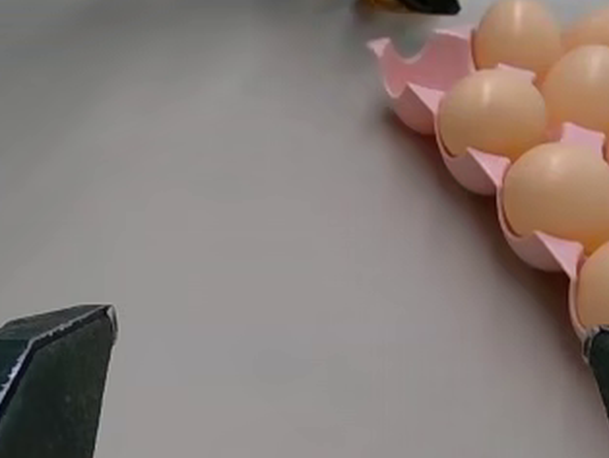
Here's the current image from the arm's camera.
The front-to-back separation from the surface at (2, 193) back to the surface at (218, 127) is 0.04 metres.
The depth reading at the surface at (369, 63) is 0.38 metres.
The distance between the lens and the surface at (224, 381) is 0.24 metres.
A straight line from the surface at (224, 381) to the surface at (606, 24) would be 0.24 metres long.
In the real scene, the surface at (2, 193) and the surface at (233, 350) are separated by 0.11 metres, point to point.
